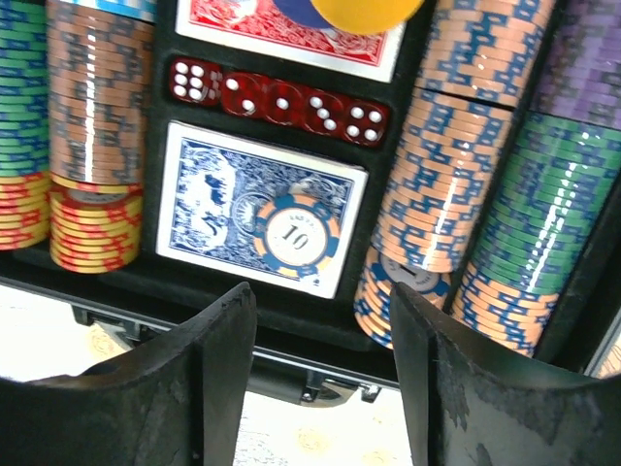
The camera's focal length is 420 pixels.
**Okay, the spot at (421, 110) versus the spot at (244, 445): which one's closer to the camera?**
The spot at (421, 110).

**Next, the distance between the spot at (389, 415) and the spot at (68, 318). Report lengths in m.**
0.210m.

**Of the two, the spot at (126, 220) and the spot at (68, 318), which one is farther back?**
The spot at (68, 318).

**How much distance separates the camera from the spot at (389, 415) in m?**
0.255m.

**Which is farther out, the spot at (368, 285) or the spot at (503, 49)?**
The spot at (368, 285).

